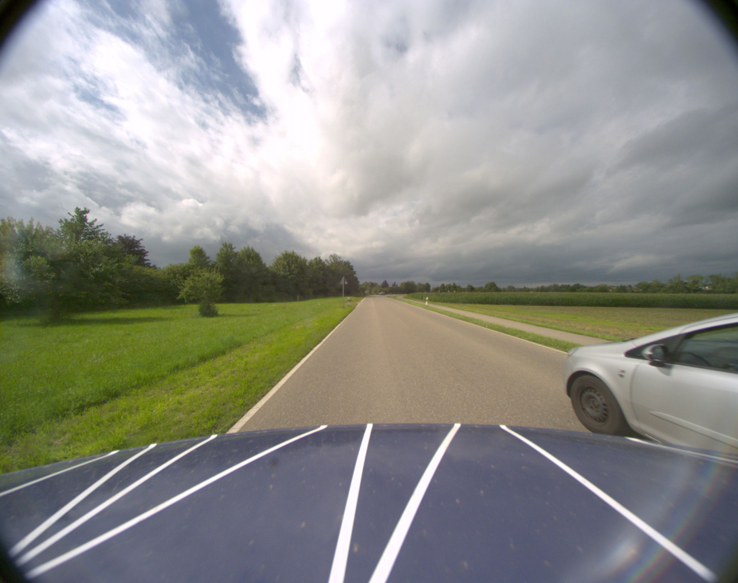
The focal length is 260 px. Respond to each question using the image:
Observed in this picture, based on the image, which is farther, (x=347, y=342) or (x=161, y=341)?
(x=161, y=341)

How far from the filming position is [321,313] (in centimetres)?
2084

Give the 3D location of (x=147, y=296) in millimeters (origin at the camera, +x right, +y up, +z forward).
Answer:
(-29238, -242, 33938)

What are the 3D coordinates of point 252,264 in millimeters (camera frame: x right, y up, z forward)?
(-21664, 5414, 47421)

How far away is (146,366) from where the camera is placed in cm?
605

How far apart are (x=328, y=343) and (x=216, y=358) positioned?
320 cm

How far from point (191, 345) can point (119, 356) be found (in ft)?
6.05

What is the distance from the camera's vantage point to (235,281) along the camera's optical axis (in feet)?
145

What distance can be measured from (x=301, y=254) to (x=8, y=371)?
169 ft

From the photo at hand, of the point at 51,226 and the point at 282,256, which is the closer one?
the point at 51,226

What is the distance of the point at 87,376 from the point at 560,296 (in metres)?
68.7

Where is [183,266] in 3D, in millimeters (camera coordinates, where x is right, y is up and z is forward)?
(-28916, 4391, 40038)

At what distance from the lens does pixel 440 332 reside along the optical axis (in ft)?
33.8

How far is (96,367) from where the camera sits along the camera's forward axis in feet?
22.2

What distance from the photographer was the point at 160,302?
34092 millimetres

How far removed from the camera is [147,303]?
1313 inches

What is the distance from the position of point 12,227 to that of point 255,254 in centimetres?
2682

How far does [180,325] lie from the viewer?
15397 millimetres

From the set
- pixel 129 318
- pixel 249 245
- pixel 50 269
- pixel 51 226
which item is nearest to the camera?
pixel 50 269

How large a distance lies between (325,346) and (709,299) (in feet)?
263

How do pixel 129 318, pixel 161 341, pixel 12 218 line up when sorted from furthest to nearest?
pixel 12 218 > pixel 129 318 > pixel 161 341

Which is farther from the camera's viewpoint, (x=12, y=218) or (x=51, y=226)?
(x=51, y=226)

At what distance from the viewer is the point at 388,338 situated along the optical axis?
29.7ft
